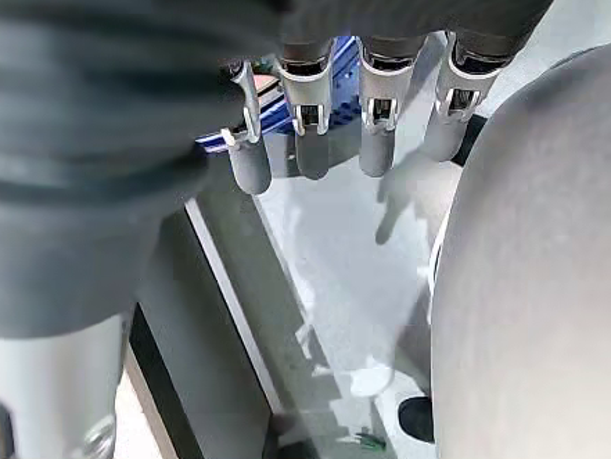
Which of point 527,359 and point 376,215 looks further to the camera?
point 376,215

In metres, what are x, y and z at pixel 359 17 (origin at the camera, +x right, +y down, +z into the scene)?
(0.010, -0.037, 0.083)

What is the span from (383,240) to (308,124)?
1.745 ft

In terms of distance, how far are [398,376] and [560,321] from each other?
62.3cm

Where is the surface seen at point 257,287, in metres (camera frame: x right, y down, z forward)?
(-0.081, 0.097, 0.732)

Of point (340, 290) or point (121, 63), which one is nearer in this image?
point (121, 63)

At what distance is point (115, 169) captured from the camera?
0.207 ft

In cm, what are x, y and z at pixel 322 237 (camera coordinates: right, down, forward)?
(2.5, 1.4, 69.1)

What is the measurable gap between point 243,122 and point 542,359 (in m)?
0.113

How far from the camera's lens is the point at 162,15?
0.054 metres

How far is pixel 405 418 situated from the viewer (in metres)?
0.638

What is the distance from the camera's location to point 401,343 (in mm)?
681

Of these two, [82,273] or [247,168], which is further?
[247,168]

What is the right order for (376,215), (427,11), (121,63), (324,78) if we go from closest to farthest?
(121,63)
(427,11)
(324,78)
(376,215)

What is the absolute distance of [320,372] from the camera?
725mm

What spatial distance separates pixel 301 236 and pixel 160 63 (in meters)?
0.638

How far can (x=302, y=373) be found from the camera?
0.731 metres

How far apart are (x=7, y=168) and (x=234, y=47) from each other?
0.033 m

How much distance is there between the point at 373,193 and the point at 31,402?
62.0 centimetres

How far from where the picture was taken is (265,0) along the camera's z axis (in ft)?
0.216

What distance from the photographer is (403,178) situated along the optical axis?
0.659 metres

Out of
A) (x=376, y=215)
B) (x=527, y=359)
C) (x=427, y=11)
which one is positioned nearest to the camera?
(x=427, y=11)

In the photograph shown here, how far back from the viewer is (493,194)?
5.68 inches
